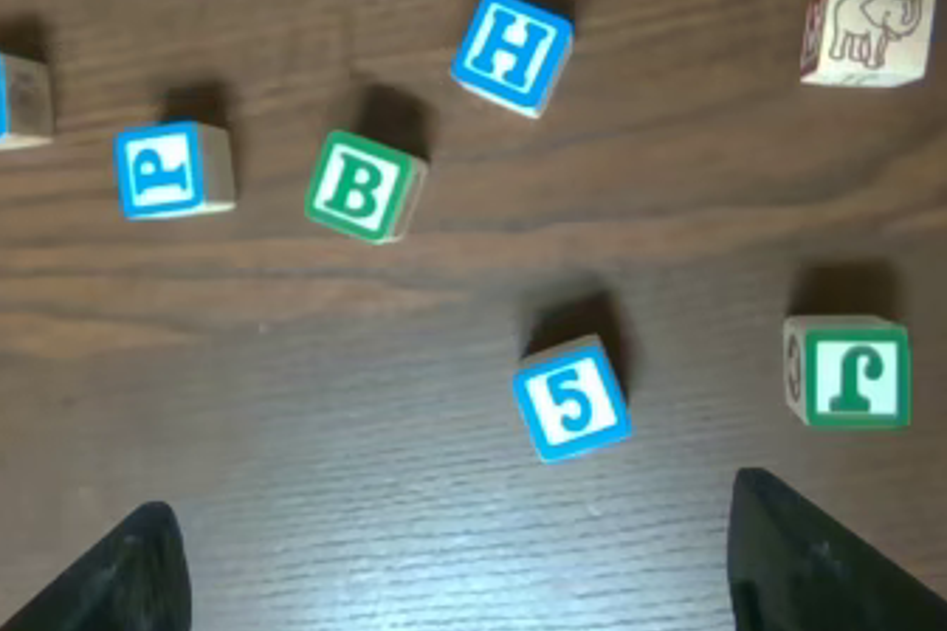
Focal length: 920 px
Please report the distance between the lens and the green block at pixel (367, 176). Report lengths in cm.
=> That's 29.8 centimeters.
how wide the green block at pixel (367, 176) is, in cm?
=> Looks like 3.4 centimeters.
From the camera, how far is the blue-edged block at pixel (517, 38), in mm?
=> Maybe 289 millimeters.
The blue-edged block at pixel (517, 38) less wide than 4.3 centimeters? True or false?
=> true
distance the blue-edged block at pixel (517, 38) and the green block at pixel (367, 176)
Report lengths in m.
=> Around 0.065 meters, point to point.
